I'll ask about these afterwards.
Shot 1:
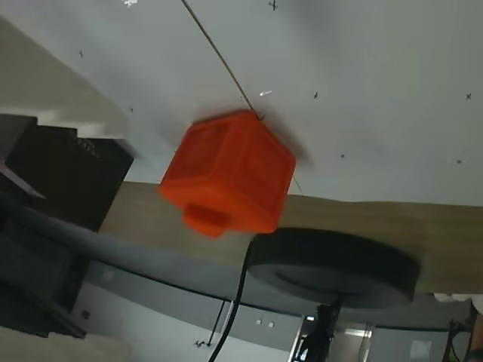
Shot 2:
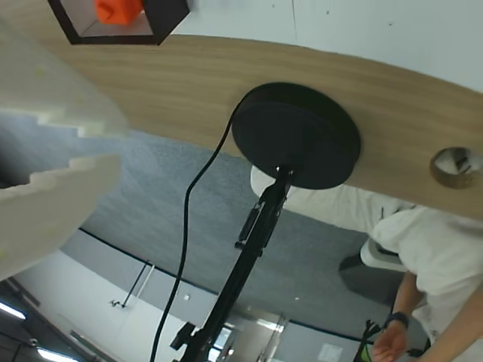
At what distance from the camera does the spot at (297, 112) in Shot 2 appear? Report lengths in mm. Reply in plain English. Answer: From the look of it, the spot at (297, 112) in Shot 2 is 369 mm from the camera.
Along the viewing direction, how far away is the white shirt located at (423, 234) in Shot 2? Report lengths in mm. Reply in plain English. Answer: From the look of it, the white shirt located at (423, 234) in Shot 2 is 601 mm from the camera.
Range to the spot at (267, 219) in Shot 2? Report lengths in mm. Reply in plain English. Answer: The photo places the spot at (267, 219) in Shot 2 at a depth of 406 mm.
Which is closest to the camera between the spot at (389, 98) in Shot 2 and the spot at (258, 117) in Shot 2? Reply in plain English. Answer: Of the spot at (258, 117) in Shot 2 and the spot at (389, 98) in Shot 2, the one nearer the lens is the spot at (389, 98) in Shot 2.
